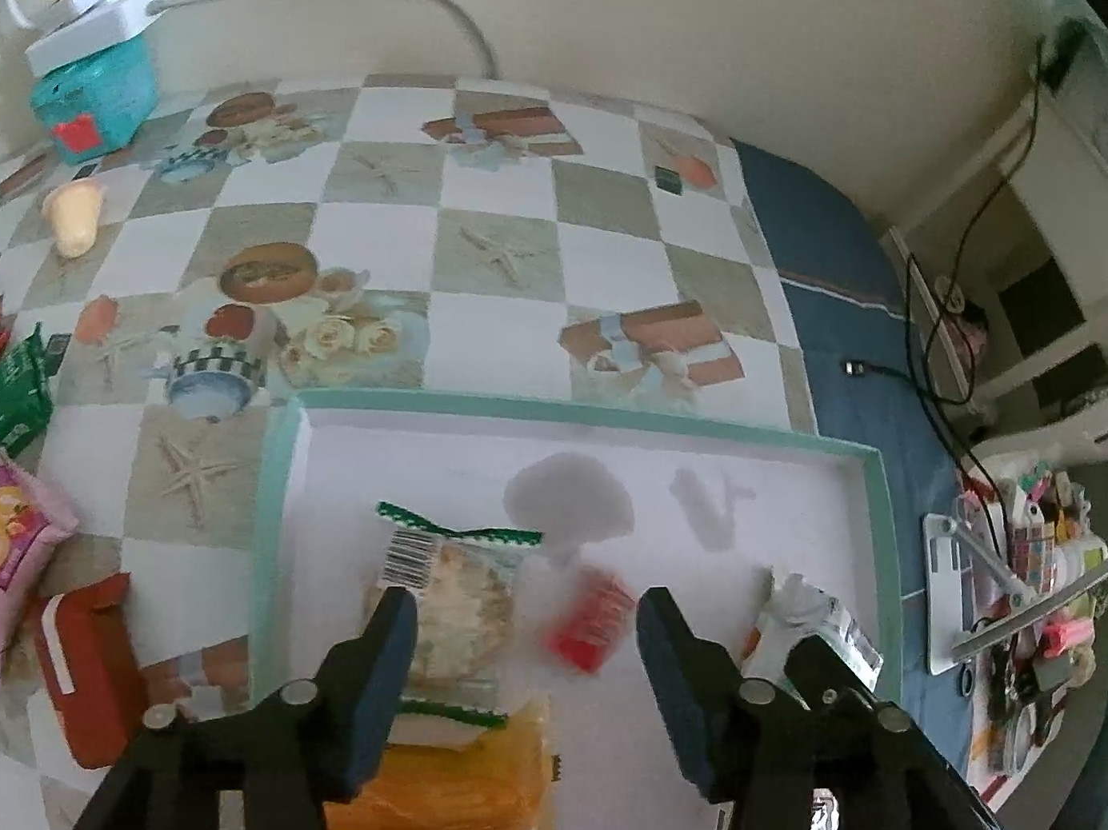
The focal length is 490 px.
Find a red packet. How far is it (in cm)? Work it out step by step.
Location: (590, 632)
Edge pixels: (571, 665), (616, 578)
Apparent size = sqrt((616 - 571)^2 + (665 - 578)^2) = 98 px
Real size ≈ 4.0 cm
Depth = focal length * real size / apparent size = 490 * 4.0 / 98 = 20.0 cm
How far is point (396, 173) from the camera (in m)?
0.238
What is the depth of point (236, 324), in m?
0.194
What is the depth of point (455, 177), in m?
0.245
